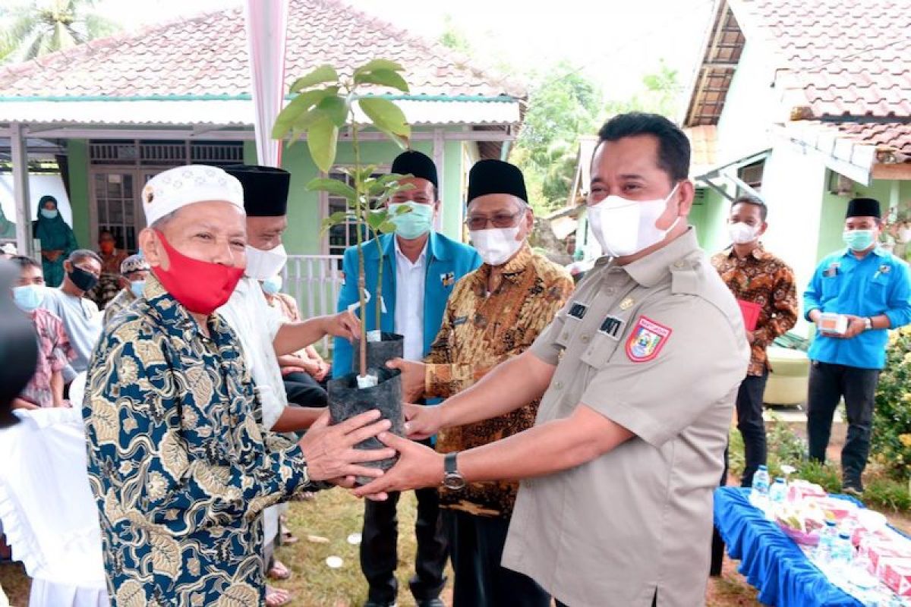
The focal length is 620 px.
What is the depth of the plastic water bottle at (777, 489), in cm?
330.9
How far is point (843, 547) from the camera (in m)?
2.713
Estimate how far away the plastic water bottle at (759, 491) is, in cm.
344.1
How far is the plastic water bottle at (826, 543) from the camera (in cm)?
278.5
